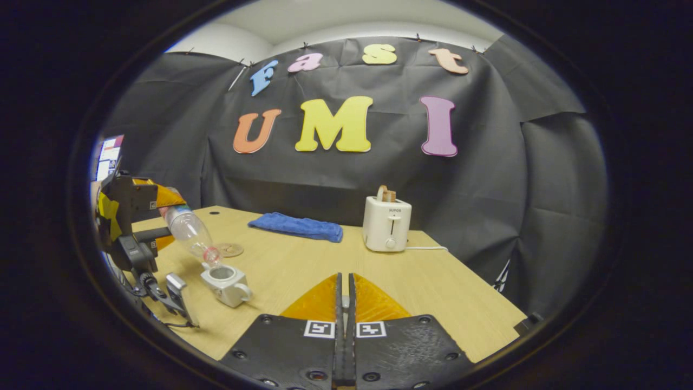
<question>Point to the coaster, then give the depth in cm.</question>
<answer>column 230, row 250, 35.8 centimetres</answer>
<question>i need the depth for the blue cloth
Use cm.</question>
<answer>62.1</answer>
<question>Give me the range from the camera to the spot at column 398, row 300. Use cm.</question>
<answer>25.1</answer>
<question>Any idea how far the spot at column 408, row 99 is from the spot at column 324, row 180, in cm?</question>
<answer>56.7</answer>
